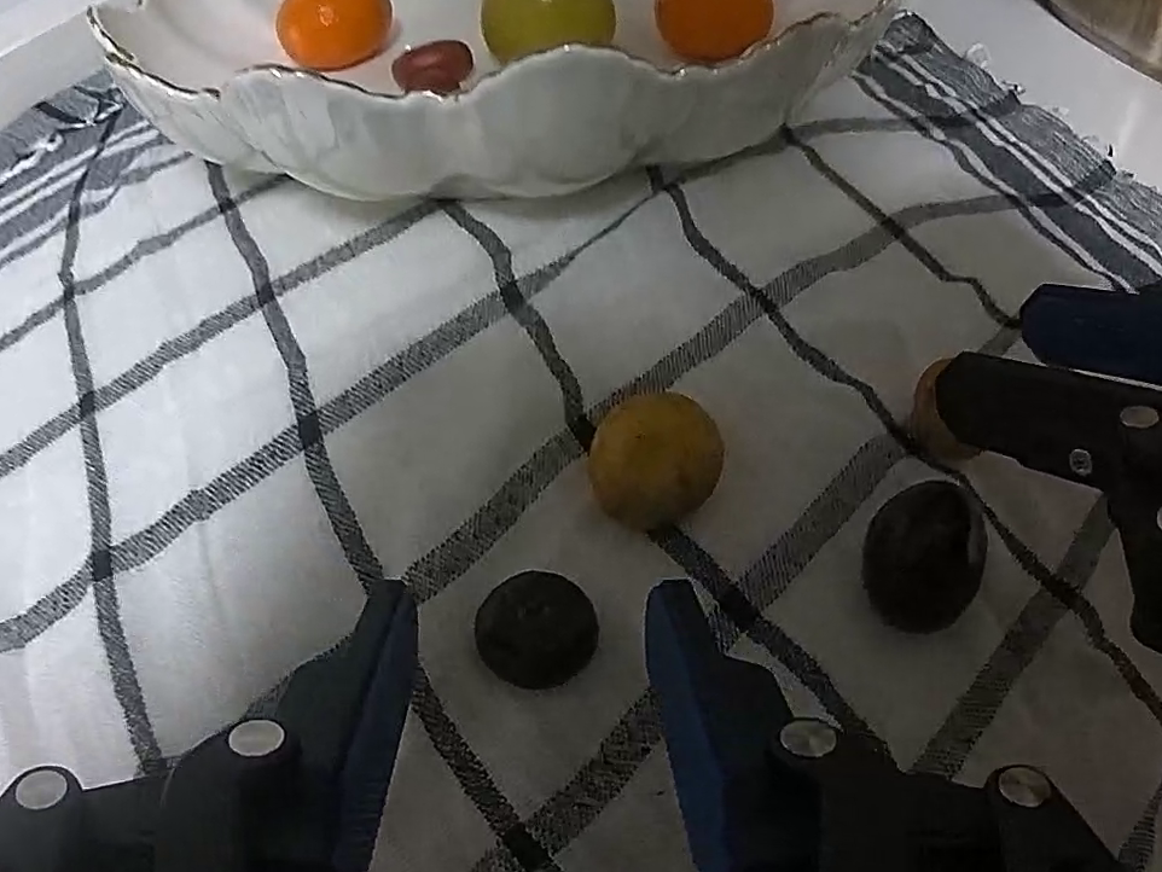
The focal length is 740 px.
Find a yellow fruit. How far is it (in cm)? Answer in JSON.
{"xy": [655, 460], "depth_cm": 13.6}
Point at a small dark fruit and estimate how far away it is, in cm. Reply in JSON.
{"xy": [536, 629], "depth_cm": 12.6}
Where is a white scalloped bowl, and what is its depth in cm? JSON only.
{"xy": [540, 146], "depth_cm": 15.9}
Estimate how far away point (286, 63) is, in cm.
26.1
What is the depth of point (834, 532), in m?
0.143
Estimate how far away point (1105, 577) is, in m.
0.128
